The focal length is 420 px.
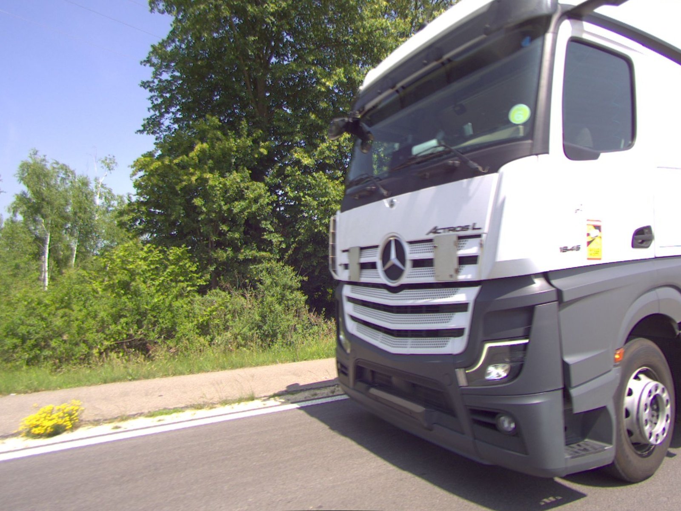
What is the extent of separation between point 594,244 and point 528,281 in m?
0.79

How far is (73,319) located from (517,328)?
8030 millimetres

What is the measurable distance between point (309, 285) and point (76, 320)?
34.9 ft

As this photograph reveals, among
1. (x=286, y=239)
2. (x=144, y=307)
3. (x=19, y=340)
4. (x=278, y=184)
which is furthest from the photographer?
(x=278, y=184)

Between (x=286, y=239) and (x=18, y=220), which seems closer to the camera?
(x=286, y=239)

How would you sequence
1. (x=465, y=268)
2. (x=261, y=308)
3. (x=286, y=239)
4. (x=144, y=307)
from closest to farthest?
(x=465, y=268) < (x=144, y=307) < (x=261, y=308) < (x=286, y=239)

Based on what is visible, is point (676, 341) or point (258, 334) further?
point (258, 334)

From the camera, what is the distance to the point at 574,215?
333 centimetres

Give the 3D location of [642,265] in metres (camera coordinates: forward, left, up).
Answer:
(3.13, -2.24, -0.07)

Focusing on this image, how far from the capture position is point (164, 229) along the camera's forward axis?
1302cm

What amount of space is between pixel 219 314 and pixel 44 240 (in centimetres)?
2151

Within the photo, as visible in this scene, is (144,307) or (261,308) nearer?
(144,307)

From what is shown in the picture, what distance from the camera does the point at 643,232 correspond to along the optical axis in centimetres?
314

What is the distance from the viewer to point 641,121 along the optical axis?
10.6ft

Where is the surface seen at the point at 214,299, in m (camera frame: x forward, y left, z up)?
(9.91, 2.99, -1.01)

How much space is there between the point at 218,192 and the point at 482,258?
26.8 feet

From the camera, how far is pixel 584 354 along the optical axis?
3.26 m

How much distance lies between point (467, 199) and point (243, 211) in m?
8.40

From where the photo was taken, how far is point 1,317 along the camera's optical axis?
7.72 meters

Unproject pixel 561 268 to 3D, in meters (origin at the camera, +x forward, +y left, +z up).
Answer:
(3.40, -1.78, -0.10)

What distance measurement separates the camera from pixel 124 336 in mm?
8650

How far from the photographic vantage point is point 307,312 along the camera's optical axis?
11574mm

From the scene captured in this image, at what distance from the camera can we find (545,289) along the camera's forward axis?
3505mm
